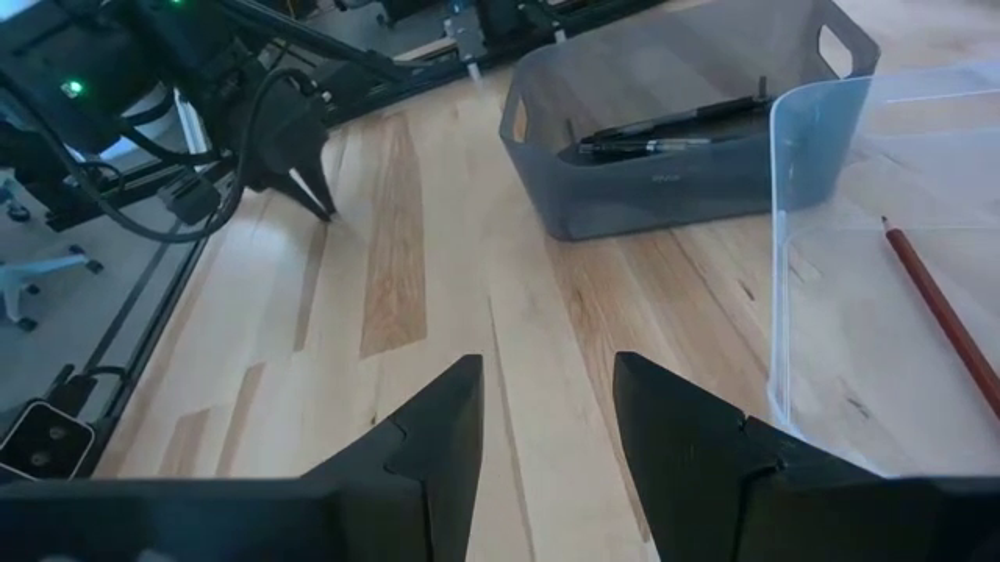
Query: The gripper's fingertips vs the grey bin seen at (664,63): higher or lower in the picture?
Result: lower
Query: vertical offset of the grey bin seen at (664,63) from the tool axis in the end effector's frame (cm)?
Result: up: 7.8
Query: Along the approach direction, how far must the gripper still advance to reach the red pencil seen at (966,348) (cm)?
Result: 9.0
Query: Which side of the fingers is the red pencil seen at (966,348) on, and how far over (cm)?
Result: right: 18.2
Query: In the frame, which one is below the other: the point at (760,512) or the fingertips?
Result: the point at (760,512)
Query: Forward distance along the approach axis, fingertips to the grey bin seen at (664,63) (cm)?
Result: 34.0
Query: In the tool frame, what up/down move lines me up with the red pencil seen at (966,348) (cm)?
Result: down: 4.3
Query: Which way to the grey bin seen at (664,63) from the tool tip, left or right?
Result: right
